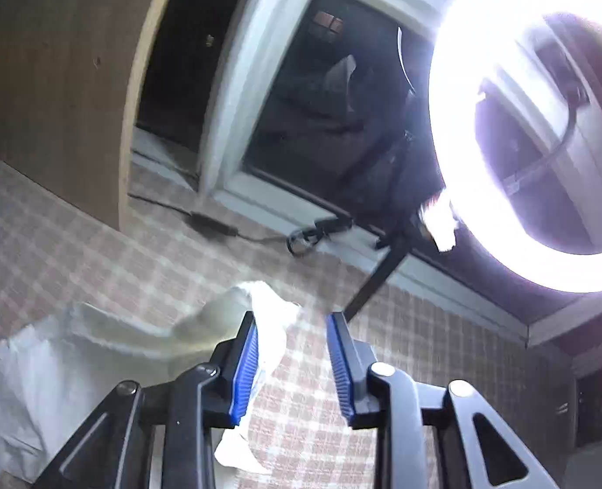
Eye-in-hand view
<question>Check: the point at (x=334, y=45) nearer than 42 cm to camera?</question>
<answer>Yes.</answer>
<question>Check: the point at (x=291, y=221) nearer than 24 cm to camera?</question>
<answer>No.</answer>
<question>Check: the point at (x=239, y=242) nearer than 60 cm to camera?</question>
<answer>Yes.</answer>
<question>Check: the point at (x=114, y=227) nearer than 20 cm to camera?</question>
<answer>No.</answer>
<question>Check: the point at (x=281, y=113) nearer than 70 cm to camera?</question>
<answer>Yes.</answer>
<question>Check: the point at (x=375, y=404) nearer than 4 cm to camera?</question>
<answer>No.</answer>
